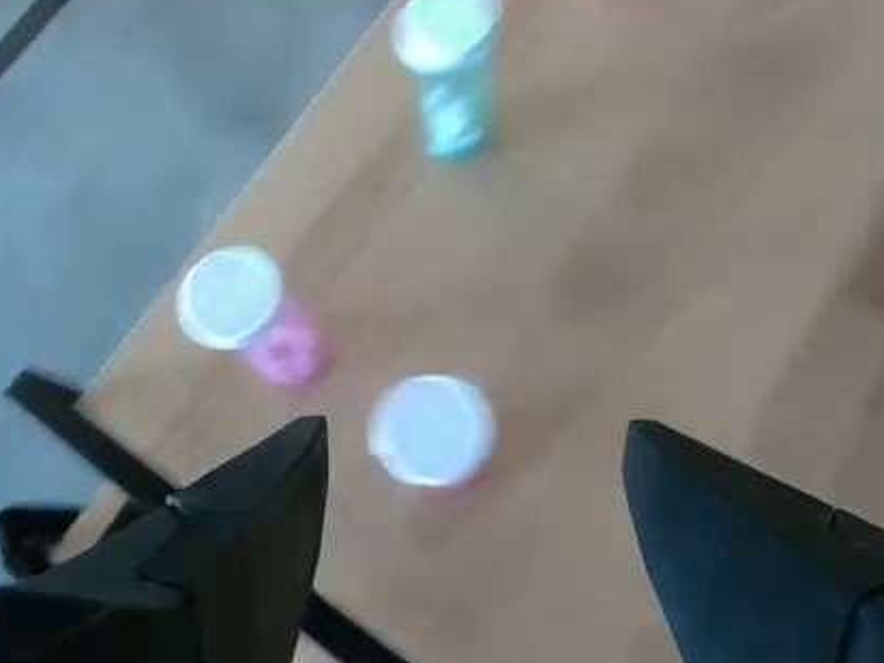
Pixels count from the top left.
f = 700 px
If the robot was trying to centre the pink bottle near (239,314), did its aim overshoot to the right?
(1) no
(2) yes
(2) yes
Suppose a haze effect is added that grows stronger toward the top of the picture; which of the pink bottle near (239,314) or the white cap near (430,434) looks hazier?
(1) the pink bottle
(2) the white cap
(1) the pink bottle
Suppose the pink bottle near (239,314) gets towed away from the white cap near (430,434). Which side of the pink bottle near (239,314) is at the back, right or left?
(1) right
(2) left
(1) right
